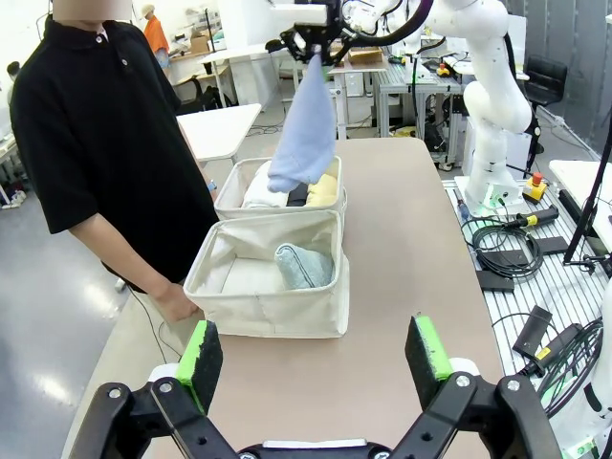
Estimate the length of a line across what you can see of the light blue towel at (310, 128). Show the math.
Physical size ~ 8.8 cm
Edges: (285, 120), (334, 136)
Size in the image = sqrt((334 - 285)**2 + (136 - 120)**2) = 52 px
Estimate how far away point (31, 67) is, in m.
0.417
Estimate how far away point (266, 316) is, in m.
0.593
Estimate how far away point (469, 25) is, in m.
0.633
